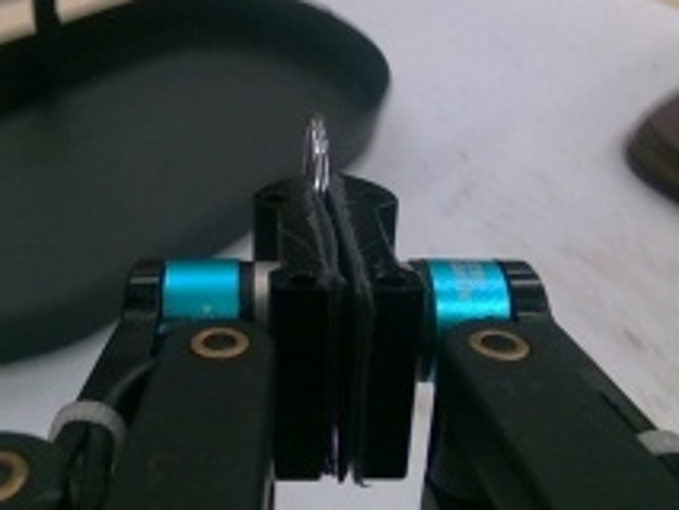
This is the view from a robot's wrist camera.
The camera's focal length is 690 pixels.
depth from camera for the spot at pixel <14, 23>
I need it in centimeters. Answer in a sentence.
The range from the camera to the spot at pixel <14, 23> is 39.7cm.
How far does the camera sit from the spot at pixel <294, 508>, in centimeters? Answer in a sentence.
Along the camera's viewing axis, the spot at pixel <294, 508> is 22.0cm out.
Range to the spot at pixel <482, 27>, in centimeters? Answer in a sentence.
Along the camera's viewing axis, the spot at pixel <482, 27> is 51.2cm out.
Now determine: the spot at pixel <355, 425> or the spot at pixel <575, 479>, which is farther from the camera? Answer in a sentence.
Looking at the spot at pixel <355, 425> and the spot at pixel <575, 479>, the one further back is the spot at pixel <355, 425>.
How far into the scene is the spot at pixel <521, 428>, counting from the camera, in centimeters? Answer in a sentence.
The spot at pixel <521, 428> has a depth from the camera of 6.4cm.
